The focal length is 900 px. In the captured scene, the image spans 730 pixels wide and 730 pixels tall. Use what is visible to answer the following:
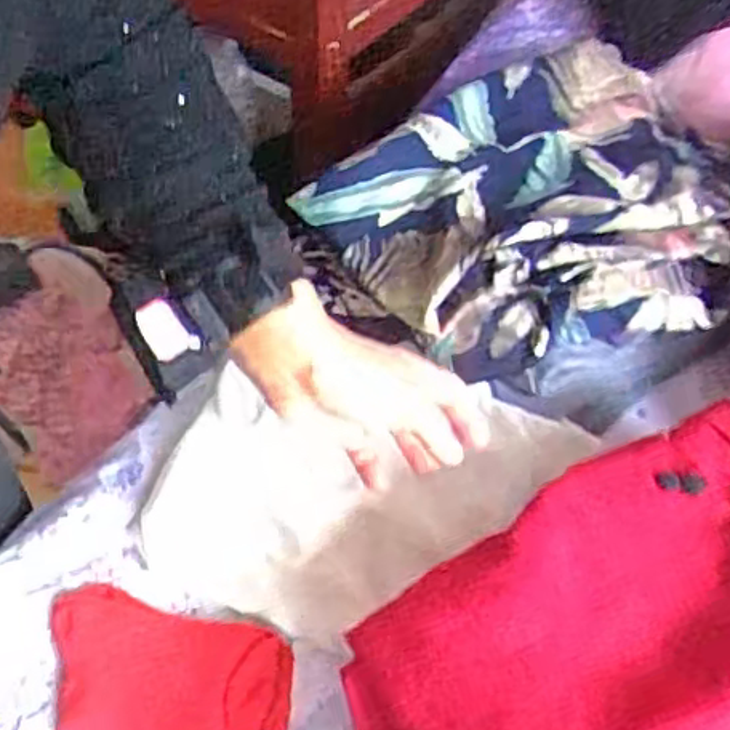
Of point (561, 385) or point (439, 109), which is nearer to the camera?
point (561, 385)

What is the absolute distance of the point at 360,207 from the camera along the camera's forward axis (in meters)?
0.738

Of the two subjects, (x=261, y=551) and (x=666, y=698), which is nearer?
(x=666, y=698)

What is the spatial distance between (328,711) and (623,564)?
0.206m

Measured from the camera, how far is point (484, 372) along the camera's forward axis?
0.672 metres

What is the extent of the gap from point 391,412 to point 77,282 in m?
1.090

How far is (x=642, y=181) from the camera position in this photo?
73.4 cm

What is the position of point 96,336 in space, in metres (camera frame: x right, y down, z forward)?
(-0.425, -0.044, 1.434)

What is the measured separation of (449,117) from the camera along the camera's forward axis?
30.30 inches

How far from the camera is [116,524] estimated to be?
25.13 inches

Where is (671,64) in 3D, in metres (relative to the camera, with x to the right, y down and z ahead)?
(0.301, -0.295, 0.888)

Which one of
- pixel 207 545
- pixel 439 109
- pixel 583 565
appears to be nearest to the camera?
pixel 583 565

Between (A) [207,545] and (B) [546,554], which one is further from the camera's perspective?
(A) [207,545]

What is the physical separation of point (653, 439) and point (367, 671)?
0.245m

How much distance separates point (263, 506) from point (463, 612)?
0.678 ft

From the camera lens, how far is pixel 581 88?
31.96 inches

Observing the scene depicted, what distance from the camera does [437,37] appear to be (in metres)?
1.113

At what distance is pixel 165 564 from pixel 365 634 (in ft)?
0.568

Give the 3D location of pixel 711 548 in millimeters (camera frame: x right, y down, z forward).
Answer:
(208, 110, 541)

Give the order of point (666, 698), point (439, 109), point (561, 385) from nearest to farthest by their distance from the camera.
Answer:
point (666, 698) < point (561, 385) < point (439, 109)

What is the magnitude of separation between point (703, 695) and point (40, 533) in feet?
1.430

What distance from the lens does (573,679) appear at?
469 millimetres

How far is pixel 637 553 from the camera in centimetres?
52.6
